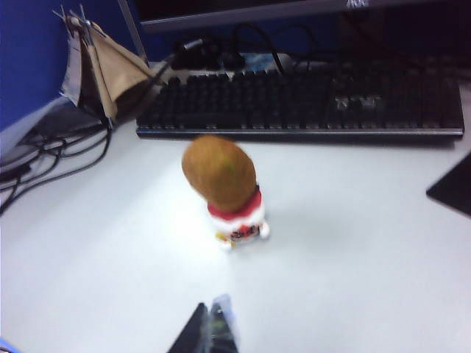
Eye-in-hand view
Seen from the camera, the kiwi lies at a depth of 0.249 m.
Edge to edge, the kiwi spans 0.066 m.
